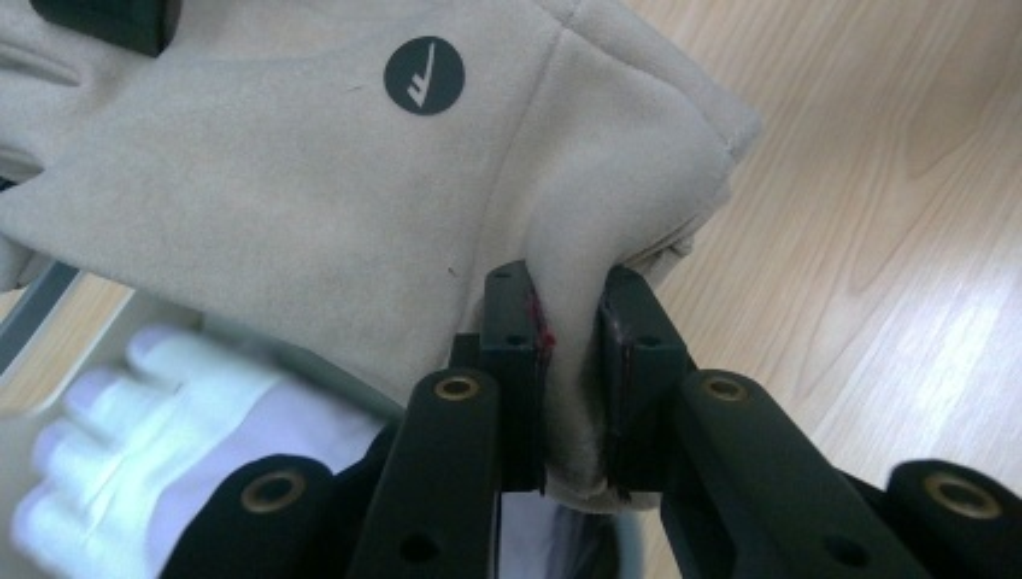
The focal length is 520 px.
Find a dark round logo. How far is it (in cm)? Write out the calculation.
Location: (423, 75)
Edge pixels: (398, 104), (452, 49)
Size in the image = √((452 − 398)² + (104 − 49)²) = 77 px
Physical size ≈ 1.9 cm
Depth = focal length × physical size / size in the image = 520 × 1.9 / 77 = 12.8 cm
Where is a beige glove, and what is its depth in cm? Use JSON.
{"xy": [353, 150], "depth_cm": 12.8}
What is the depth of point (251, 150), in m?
0.129
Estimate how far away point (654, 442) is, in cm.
7.8
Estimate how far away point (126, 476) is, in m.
0.200
